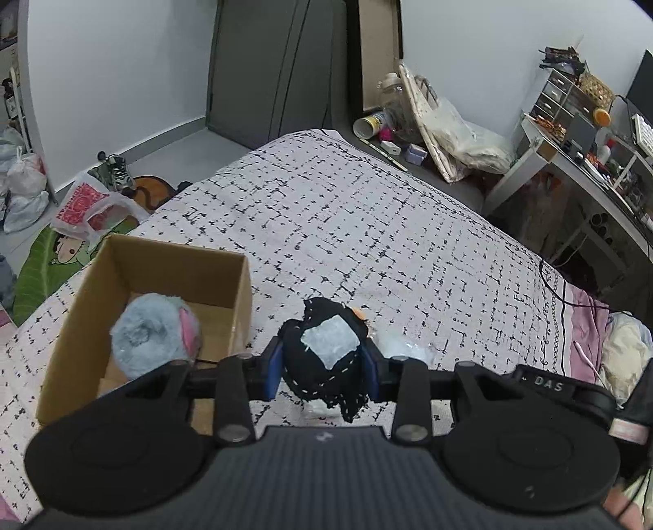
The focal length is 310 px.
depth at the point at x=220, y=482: 4 cm.
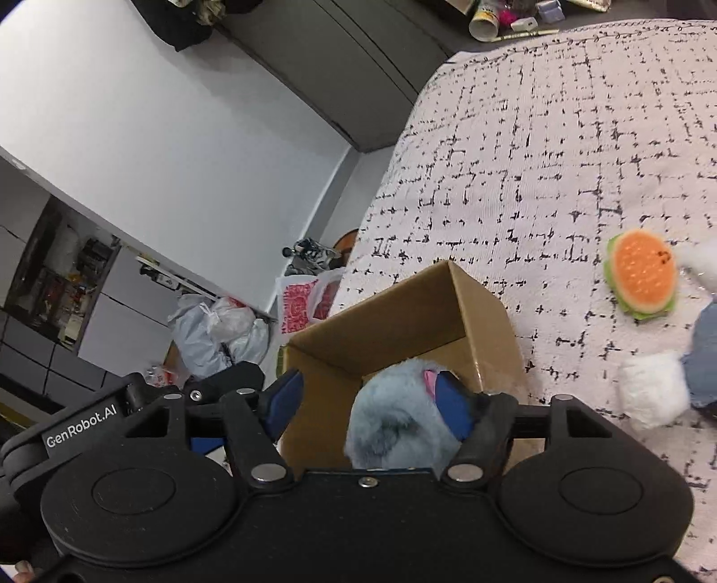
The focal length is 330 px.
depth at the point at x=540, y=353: 22 cm.
